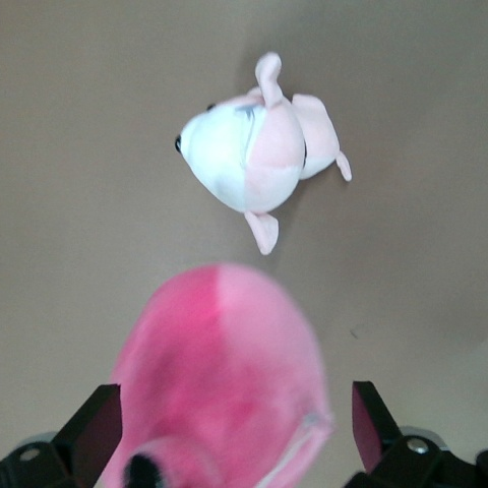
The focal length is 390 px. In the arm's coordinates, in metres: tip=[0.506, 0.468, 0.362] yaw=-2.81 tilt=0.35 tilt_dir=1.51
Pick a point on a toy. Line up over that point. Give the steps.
Toy: pixel (226, 376)
Going straight down, the gripper lands at: (257, 303)
Gap right in the picture ≈ -0.010 m
Gap up in the picture ≈ -0.016 m
Picture right, in the arm's axes = (cos(yaw), sin(yaw)) = (cos(-2.81), sin(-2.81)) = (-0.946, -0.326)
Picture up, in the arm's axes = (-sin(yaw), cos(yaw)) = (0.326, -0.946)
Move = gap right × picture right + gap up × picture up = -0.010 × (-0.946, -0.326) + (-0.016) × (0.326, -0.946) = (0.004, 0.018) m
Goal = tip + move = (0.506, 0.468) + (0.004, 0.018) = (0.510, 0.486) m
Length of the move = √(0.004² + 0.018²) = 0.018 m
Already lined up (within 0.02 m)? 0.018 < 0.02, so yes
